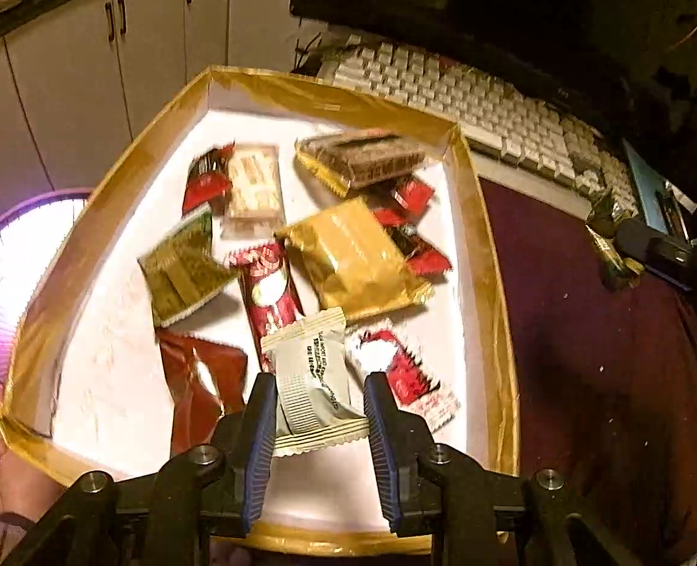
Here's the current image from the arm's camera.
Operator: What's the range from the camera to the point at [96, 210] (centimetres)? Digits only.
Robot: 16.6
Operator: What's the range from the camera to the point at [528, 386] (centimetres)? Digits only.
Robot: 21.1
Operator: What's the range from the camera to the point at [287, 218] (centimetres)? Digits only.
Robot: 23.7
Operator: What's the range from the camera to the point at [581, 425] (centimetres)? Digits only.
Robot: 20.2
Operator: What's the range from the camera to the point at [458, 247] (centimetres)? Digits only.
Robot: 25.1
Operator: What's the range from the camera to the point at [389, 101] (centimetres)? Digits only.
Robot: 29.0
